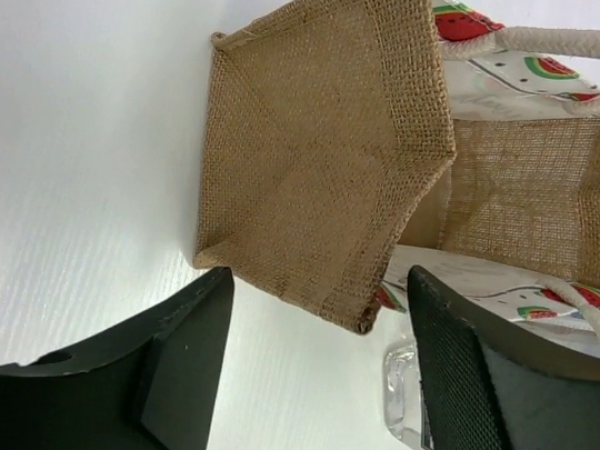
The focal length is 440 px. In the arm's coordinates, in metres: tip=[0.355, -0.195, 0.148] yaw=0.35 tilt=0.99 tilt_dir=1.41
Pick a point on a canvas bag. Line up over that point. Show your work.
Canvas bag: pixel (328, 142)
Spot straight below the gripper: (185, 245)
Error right in the picture ≈ 0.031 m
Error up in the picture ≈ 0.052 m
Picture right, in the arm's axes = (cos(yaw), sin(yaw)) = (cos(0.35), sin(0.35)) = (0.939, 0.343)
Picture up, in the arm's axes = (-sin(yaw), cos(yaw)) = (-0.343, 0.939)
Move = error right × picture right + error up × picture up = 0.031 × (0.939, 0.343) + 0.052 × (-0.343, 0.939) = (0.011, 0.059) m
New position = tip + move = (0.355, -0.195) + (0.011, 0.059) = (0.366, -0.136) m
Distance to move = √(0.011² + 0.059²) = 0.060 m
Lined up before the move (within 0.02 m)? 0.060 ≥ 0.02, so no
